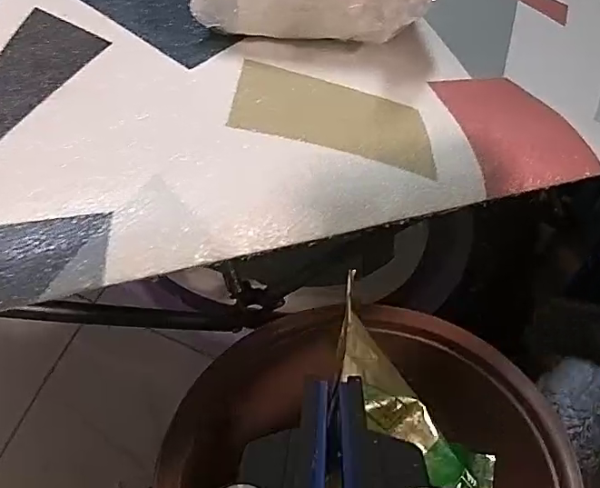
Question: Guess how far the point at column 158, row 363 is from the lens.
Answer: 67.8 centimetres or so.

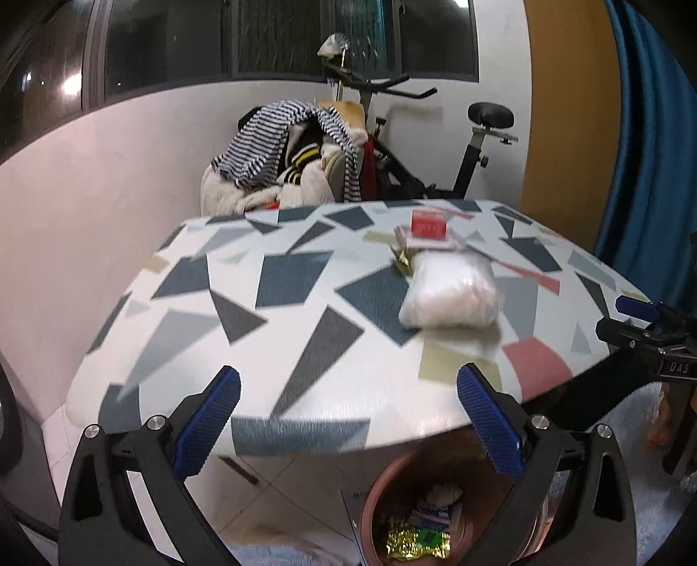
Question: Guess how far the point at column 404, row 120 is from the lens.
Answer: 126.1 centimetres or so.

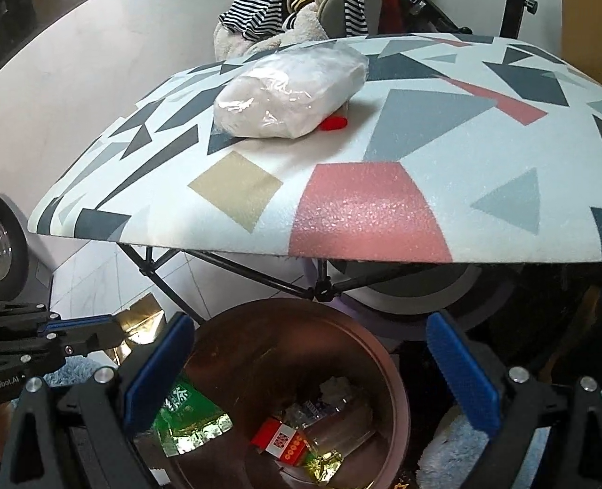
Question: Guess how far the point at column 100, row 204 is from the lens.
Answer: 25.5 centimetres or so.

